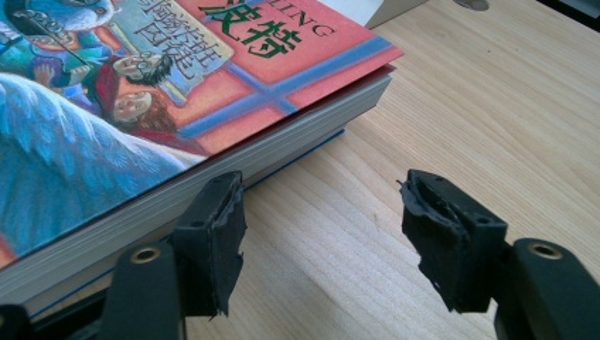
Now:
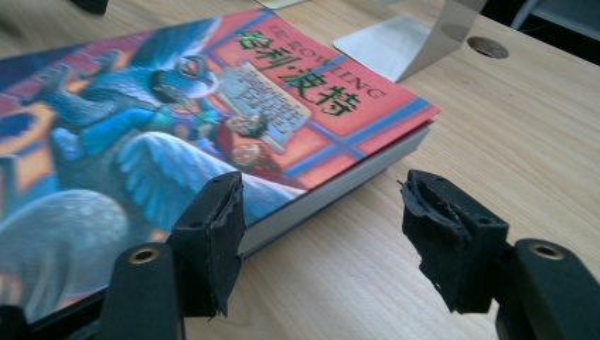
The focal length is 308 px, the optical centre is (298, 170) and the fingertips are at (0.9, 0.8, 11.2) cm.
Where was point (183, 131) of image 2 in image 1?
[48, 73]
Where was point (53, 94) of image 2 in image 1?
out of view
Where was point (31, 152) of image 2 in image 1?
out of view
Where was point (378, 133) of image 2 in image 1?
[319, 80]
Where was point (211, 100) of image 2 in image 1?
[99, 34]
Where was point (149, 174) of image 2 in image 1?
out of view
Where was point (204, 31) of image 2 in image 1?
out of view
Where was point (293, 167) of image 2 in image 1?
[194, 125]
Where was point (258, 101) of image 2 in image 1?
[164, 37]
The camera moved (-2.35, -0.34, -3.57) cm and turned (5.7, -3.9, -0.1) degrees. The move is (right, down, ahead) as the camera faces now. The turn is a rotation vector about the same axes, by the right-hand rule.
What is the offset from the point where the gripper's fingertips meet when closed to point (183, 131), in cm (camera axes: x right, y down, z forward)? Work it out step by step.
Match in image 1: (48, 73)
Lens distortion: small
Without the rotation = (48, 73) rotated by (-5.7, 3.9, 0.1) degrees = (87, 109)
Disparity in x = 87 - 183 = -96 px
Pixels from centre = 87 - 298 = -211 px
Depth = (focal length · move right - pixels from centre · move ahead) / disparity = (308 · (-2.35) - (-211) · (-3.57)) / (-96) = (-723.8 - 753.27) / (-96) = -1477.07 / (-96) = 15.4 cm
Right of the camera = (x - centre x) · depth / focal length = (183 - 298) · 15.4 / 308 = -5.8 cm
Down from the camera = (y - centre y) · depth / focal length = (131 - 170) · 15.4 / 308 = -2.0 cm
Offset = (right, down, depth) - fingertips = (-5.8, -2.0, 15.4) - (0.9, 0.8, 11.2) = (-6.7, -2.8, 4.2) cm
Between the fingers? no
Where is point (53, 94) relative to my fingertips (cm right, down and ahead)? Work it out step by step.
Match in image 1: out of view, so can't triangulate
Estimated depth ≈ 15.7 cm
Right of the camera ≈ -12.7 cm
Down from the camera ≈ -4.0 cm
Offset = (right, down, depth) - fingertips = (-12.7, -4.0, 15.7) - (0.9, 0.8, 11.2) = (-13.6, -4.8, 4.5) cm
Between the fingers? no
